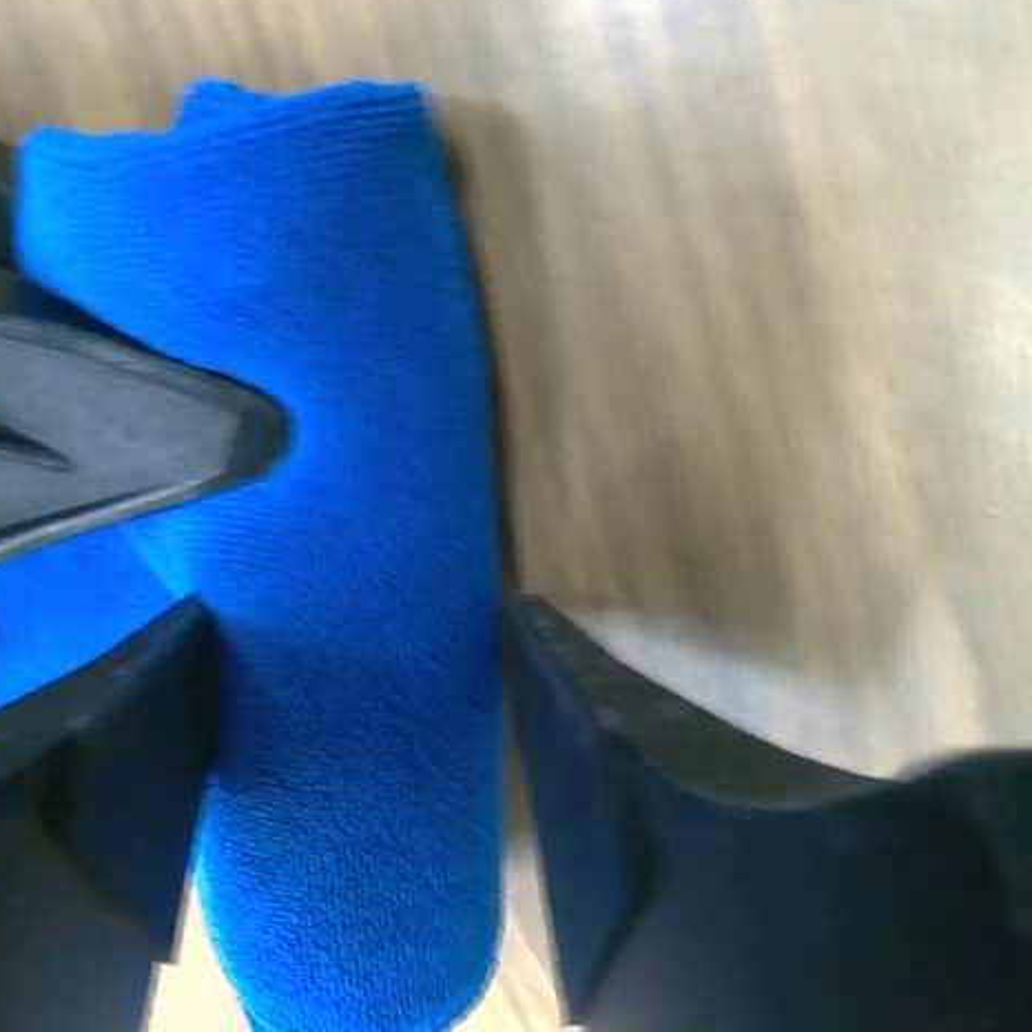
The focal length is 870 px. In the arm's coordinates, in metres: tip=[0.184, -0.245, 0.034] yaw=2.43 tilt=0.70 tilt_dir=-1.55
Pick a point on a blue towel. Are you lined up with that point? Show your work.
Blue towel: pixel (275, 240)
Where the gripper would land if lowered straight down: (368, 607)
Gap right in the picture: about -0.005 m
Gap up in the picture: about 0.061 m
Picture right, in the arm's axes = (cos(yaw), sin(yaw)) = (cos(2.43), sin(2.43)) = (-0.757, 0.653)
Picture up, in the arm's axes = (-sin(yaw), cos(yaw)) = (-0.653, -0.757)
Move = gap right * picture right + gap up * picture up = -0.005 * (-0.757, 0.653) + 0.061 * (-0.653, -0.757) = (-0.036, -0.049) m
Target = tip + move = (0.184, -0.245) + (-0.036, -0.049) = (0.148, -0.294) m
Distance to move = sqrt((-0.036)^2 + (-0.049)^2) = 0.061 m
Lined up (within 0.02 m)? 0.061 >= 0.02, so no
